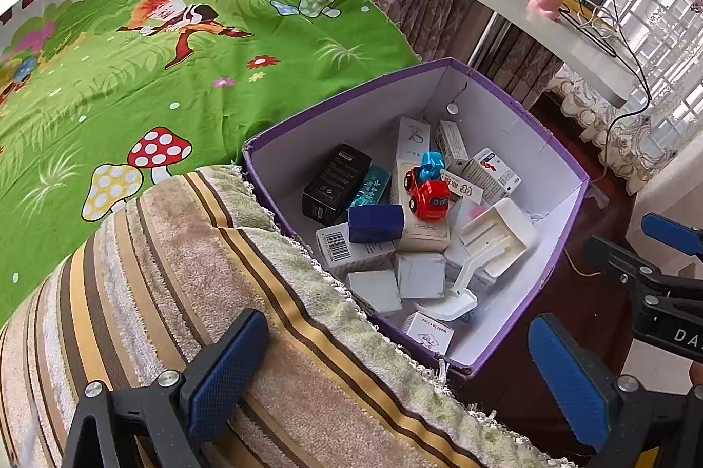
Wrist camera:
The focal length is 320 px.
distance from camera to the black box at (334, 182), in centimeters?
31.3
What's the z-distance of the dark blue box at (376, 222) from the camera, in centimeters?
26.7
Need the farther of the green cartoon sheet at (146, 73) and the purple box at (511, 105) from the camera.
purple box
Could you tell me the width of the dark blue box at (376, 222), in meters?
0.048
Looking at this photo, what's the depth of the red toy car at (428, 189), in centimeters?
28.8
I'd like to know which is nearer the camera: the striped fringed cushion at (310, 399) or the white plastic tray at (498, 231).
striped fringed cushion
